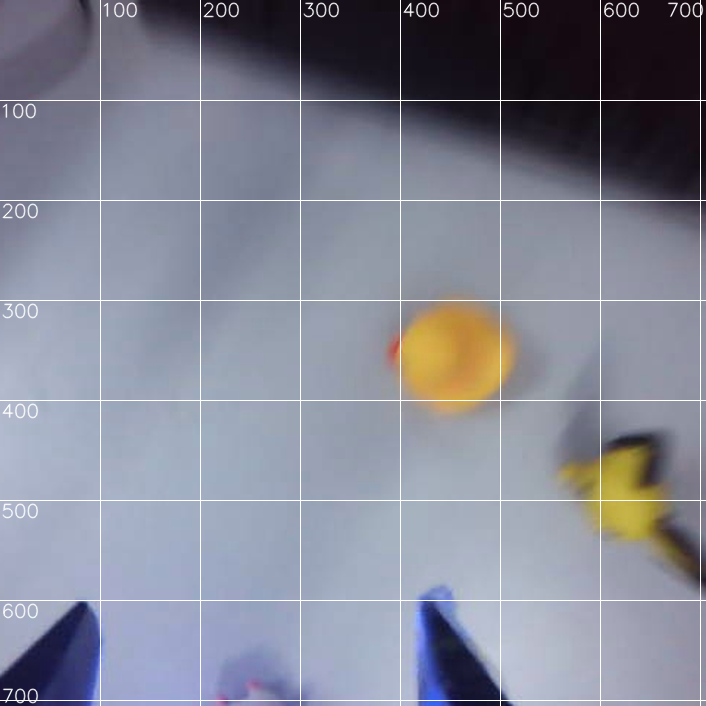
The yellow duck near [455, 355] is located 196 millimetres from the end effector's fingertips.
